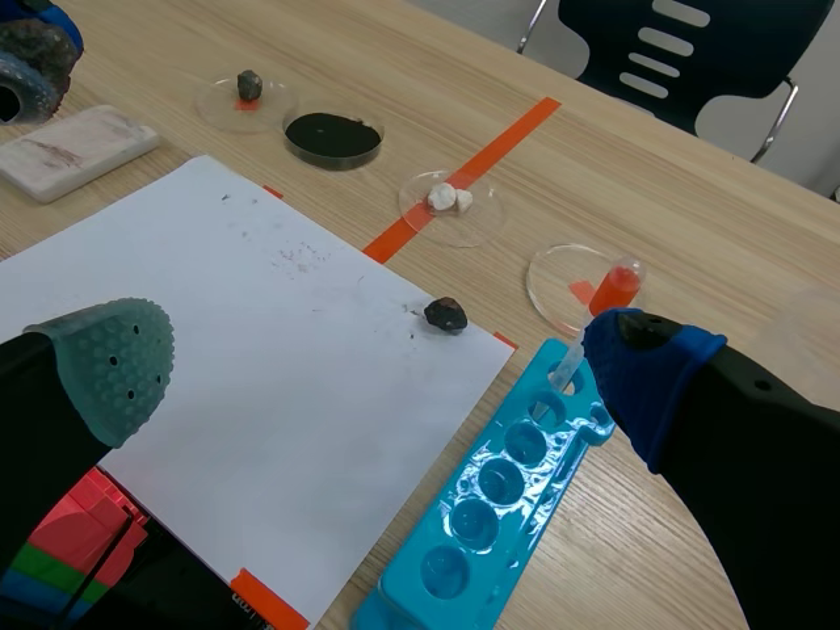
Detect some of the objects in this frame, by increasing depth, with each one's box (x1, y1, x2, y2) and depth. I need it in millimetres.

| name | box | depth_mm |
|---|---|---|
| black rock | [0, 18, 80, 122] | 160 |
| blue test tube rack | [350, 339, 614, 630] | 198 |
| white paper sheet | [0, 158, 512, 625] | 305 |
| black rock | [424, 297, 467, 333] | 338 |
| clear petri dish | [526, 244, 647, 337] | 395 |
| white stone | [427, 182, 457, 213] | 413 |
| white stone | [457, 189, 474, 214] | 419 |
| clear petri dish | [399, 171, 507, 247] | 426 |
| petri dish with black powder | [284, 101, 385, 171] | 454 |
| black rock | [238, 70, 262, 102] | 457 |
| clear petri dish | [194, 71, 297, 134] | 465 |
| black chair | [558, 0, 833, 163] | 1016 |

